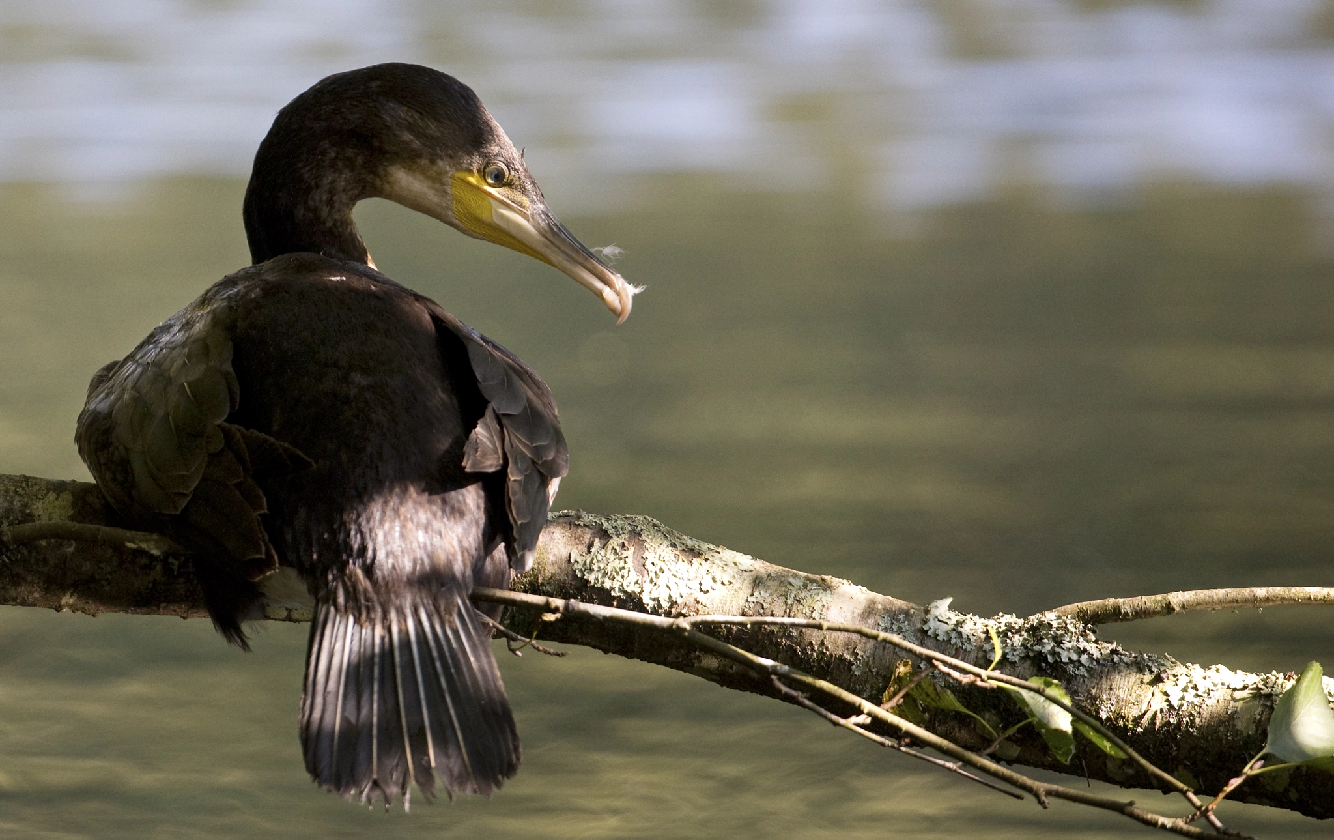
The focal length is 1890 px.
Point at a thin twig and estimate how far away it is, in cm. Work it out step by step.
Position in the image: (846, 698)
Opposite edges: (473, 592), (1209, 832)
Apparent span = √((1209 - 473)² + (832 - 592)²) = 774 px
Actual span ≈ 32.0 cm
Distance = focal length · actual span / apparent span = 1890 · 32.0 / 774 = 78.1 cm
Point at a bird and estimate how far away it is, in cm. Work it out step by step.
Position in the image: (357, 431)
Opposite edges: (347, 73), (363, 800)
Apparent span = √((363 - 347)² + (800 - 73)²) = 727 px
Actual span ≈ 35.5 cm
Distance = focal length · actual span / apparent span = 1890 · 35.5 / 727 = 92.3 cm
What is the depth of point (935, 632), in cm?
99.1
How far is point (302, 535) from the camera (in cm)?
89.6
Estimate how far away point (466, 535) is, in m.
0.92
